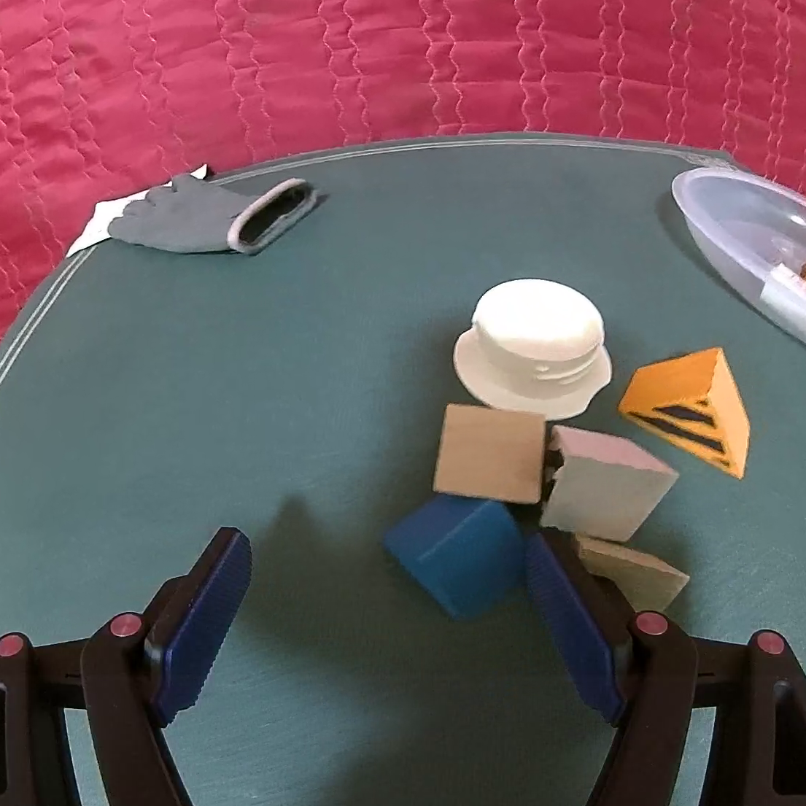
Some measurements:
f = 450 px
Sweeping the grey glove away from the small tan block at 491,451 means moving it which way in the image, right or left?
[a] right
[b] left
b
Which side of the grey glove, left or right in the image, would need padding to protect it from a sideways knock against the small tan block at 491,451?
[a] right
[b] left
a
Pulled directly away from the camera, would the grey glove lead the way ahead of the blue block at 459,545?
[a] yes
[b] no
a
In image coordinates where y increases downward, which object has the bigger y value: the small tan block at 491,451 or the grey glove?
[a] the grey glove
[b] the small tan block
b
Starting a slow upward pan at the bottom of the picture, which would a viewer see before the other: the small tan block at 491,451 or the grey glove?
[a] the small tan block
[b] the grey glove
a
